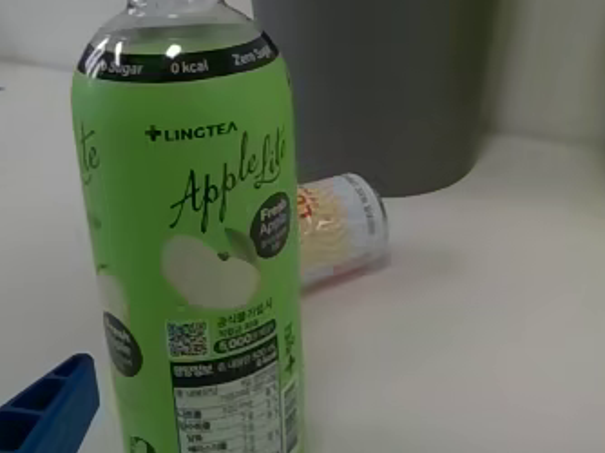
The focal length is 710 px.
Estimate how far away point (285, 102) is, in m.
0.20
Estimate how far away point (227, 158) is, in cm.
18.8
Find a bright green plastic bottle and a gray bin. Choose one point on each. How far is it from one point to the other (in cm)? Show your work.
Bright green plastic bottle: at (185, 133), depth ≈ 18.1 cm
Gray bin: at (381, 0), depth ≈ 43.5 cm
Difference across the image ≈ 10.8 cm
Depth difference = 43.5 − 18.1 = 25.4 cm
Distance = √(difference across the image² + depth difference²) = √(10.8² + 25.4²) = 27.6 cm
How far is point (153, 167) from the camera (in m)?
0.18
